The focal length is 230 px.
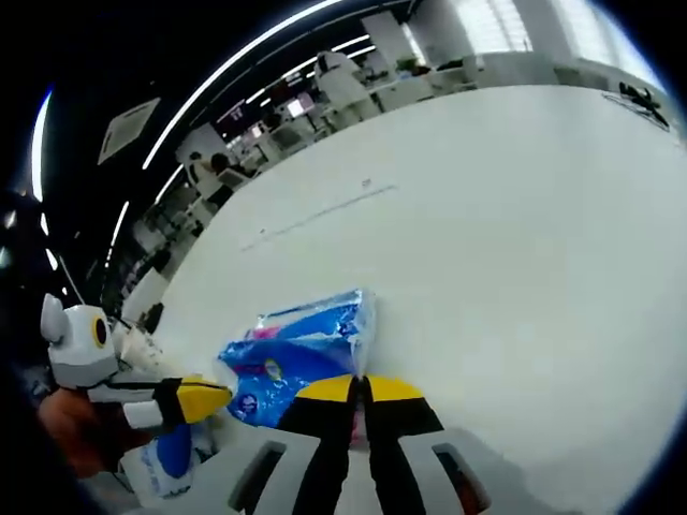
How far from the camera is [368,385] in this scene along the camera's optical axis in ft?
0.321

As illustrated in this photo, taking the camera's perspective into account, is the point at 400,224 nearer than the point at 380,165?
Yes

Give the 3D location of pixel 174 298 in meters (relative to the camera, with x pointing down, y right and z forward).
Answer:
(0.081, -0.472, 0.460)

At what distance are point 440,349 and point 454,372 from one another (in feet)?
0.063

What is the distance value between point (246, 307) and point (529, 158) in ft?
1.376

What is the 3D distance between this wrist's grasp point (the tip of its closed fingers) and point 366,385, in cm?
2.9

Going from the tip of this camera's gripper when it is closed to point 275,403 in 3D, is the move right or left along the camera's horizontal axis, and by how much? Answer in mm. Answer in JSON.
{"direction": "left", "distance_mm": 66}

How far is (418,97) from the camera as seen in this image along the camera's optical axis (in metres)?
2.206

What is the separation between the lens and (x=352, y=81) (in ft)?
5.908

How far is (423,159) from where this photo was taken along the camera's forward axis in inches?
12.33

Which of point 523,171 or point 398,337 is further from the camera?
point 523,171

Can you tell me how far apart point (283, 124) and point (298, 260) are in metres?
2.418

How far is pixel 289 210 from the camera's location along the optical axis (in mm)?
407

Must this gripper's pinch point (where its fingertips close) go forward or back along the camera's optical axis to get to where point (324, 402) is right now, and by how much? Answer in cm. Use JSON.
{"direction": "back", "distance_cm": 4.8}

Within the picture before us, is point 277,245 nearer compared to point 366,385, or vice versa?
point 366,385

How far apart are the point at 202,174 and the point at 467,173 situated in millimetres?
3326

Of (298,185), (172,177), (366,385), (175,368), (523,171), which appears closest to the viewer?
(366,385)

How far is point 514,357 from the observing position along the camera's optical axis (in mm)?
102

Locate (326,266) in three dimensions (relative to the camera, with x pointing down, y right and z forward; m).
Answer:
(-0.001, -0.028, 0.240)

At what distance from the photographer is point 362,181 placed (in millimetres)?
345

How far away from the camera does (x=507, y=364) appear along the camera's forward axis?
0.103m

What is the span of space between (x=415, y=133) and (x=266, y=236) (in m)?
0.371

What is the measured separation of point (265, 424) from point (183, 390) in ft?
0.231

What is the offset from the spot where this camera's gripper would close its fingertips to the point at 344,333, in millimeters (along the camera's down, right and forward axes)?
(-15, -17, 8)

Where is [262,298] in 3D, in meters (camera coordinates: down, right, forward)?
(0.037, -0.110, 0.258)

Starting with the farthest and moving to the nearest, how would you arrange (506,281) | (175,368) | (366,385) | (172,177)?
(172,177) > (175,368) > (506,281) > (366,385)

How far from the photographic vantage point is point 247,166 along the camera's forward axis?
7.982 feet
